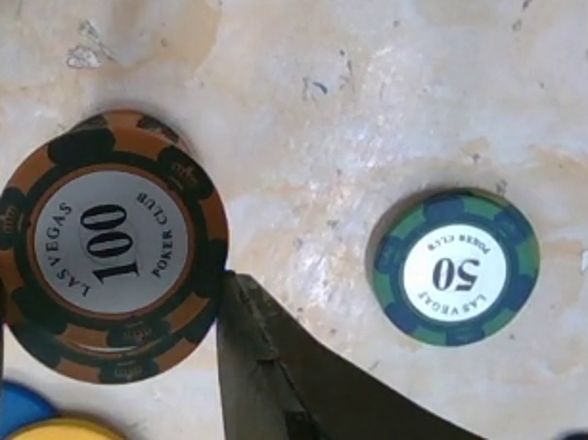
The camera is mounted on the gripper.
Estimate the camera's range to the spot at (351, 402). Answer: About 9.0 cm
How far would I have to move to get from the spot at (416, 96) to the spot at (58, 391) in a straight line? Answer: About 12.3 cm
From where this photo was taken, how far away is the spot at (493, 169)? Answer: About 22.1 cm
